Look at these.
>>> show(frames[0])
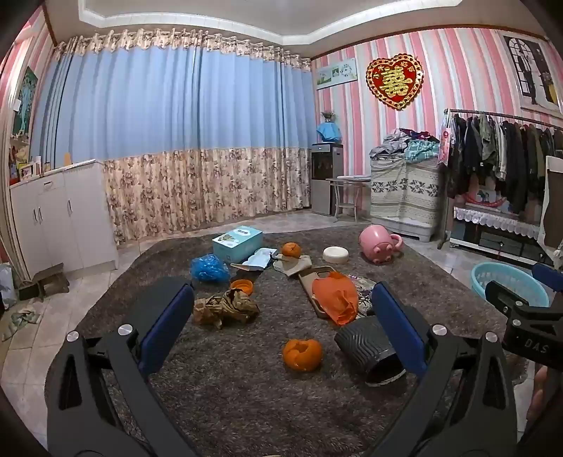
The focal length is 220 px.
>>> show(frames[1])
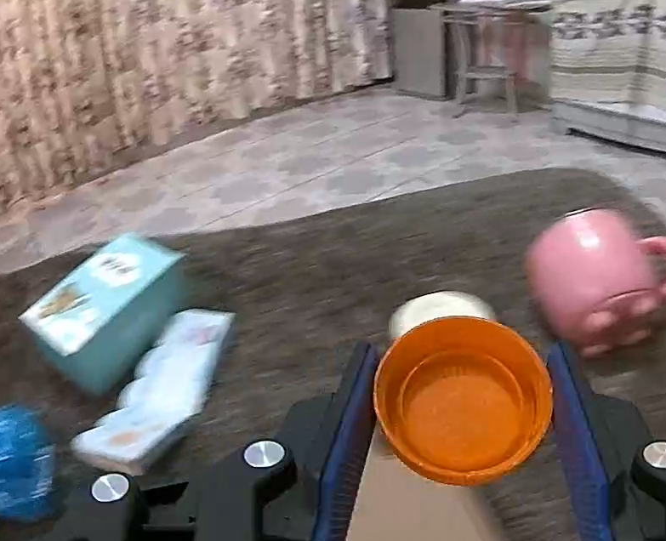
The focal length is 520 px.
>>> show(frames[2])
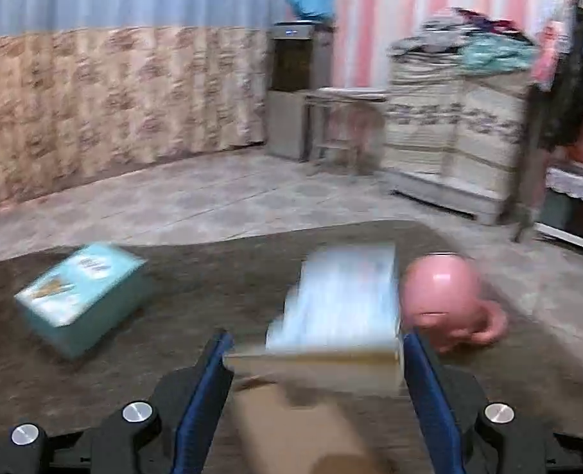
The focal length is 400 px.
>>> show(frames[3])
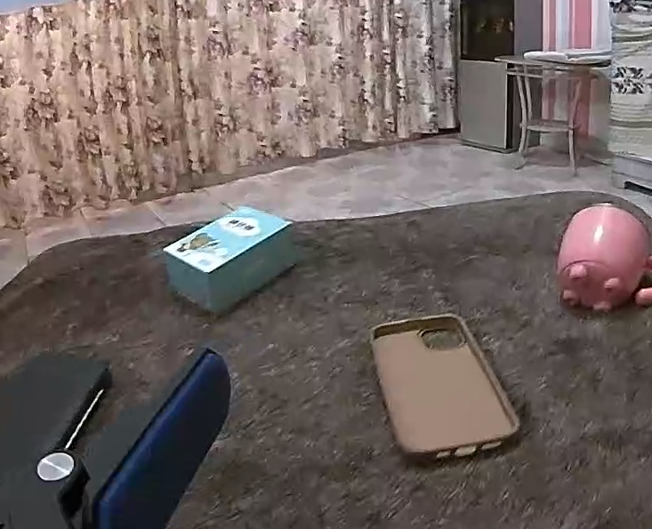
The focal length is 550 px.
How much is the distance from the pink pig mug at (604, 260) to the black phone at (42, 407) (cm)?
44.9 centimetres
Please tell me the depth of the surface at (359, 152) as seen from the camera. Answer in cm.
302.0 centimetres
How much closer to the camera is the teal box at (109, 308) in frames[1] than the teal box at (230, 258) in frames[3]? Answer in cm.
15.9 centimetres
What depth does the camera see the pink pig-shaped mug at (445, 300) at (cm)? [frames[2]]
32.2 centimetres
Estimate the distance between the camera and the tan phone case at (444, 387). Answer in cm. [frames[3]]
36.4 centimetres
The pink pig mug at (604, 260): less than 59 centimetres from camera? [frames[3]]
yes
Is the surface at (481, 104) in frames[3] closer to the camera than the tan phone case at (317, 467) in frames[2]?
no
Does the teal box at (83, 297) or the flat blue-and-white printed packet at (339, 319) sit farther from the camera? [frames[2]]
the teal box
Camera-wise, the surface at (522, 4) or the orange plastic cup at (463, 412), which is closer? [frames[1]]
the orange plastic cup at (463, 412)
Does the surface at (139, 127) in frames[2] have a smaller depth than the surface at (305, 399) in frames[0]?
no
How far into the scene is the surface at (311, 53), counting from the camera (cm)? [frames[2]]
259.1 centimetres
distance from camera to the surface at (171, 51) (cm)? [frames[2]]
234.9 centimetres
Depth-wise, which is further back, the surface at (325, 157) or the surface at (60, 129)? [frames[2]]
the surface at (325, 157)
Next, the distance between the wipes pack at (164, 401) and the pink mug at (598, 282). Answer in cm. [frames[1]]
27.2 centimetres
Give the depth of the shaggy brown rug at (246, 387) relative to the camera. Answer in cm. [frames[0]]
18.5 centimetres
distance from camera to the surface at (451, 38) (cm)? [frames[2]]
177.3 centimetres
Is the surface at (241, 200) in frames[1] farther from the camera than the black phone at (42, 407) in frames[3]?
yes
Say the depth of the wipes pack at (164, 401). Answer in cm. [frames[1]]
31.4 centimetres
